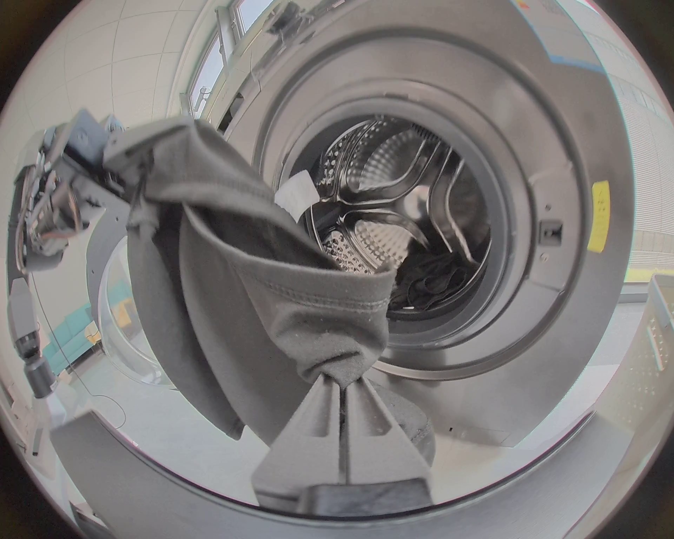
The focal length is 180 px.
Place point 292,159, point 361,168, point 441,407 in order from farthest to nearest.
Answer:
point 361,168
point 441,407
point 292,159

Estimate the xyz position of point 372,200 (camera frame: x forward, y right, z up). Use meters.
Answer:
(0.482, 0.095, 0.190)

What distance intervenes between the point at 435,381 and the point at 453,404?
0.068 meters

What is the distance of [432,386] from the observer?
244mm

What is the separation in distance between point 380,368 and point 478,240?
356mm

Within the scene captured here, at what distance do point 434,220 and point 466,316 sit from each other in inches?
11.41

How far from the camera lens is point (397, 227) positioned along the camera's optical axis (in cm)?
47.3

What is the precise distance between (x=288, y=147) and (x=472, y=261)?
0.443m

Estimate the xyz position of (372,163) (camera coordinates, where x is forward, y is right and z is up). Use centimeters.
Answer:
(43.9, 9.1, 27.9)

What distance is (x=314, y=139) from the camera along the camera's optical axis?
0.189 m

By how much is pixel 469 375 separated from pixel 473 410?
103mm

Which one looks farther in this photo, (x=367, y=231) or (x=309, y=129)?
(x=367, y=231)

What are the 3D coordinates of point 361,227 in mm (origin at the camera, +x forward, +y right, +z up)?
(550, 72, 126)

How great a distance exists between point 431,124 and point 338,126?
10.2cm

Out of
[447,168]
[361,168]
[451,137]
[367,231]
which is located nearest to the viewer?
[451,137]

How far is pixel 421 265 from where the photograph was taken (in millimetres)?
373

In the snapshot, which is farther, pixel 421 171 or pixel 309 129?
pixel 421 171

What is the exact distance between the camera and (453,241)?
0.386 metres

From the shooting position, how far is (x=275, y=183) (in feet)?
0.843

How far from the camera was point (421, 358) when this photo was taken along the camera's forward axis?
240 mm

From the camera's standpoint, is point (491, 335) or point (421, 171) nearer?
point (491, 335)

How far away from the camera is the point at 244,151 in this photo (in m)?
0.260

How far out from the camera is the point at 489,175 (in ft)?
0.356
